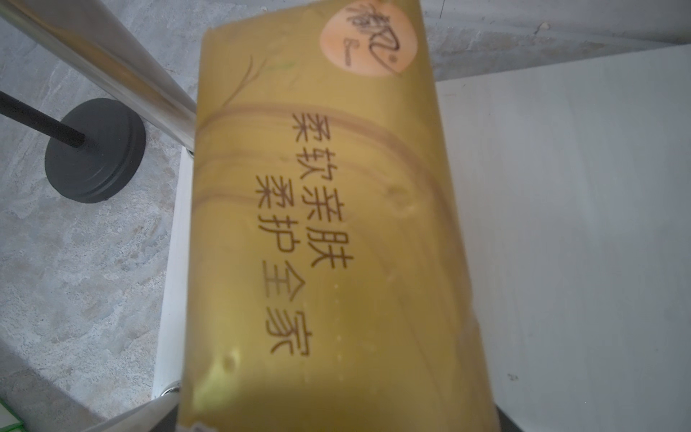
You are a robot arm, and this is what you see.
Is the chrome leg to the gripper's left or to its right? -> Left, I think.
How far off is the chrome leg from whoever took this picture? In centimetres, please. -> Roughly 11.3 cm.
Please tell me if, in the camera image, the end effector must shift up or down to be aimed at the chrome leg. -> Up, in the camera frame.
